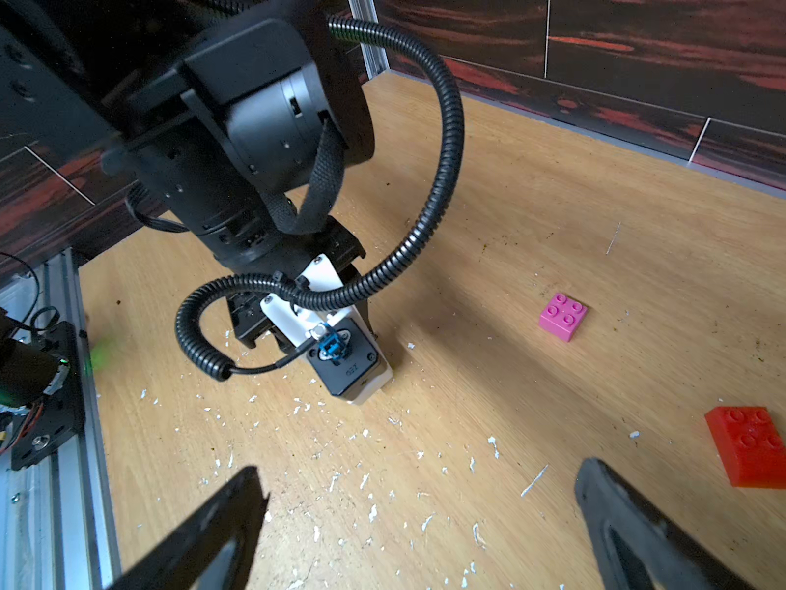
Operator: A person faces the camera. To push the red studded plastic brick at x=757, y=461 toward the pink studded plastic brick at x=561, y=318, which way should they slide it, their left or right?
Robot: right
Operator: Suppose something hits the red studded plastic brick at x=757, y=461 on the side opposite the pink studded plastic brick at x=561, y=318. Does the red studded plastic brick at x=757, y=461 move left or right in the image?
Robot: left
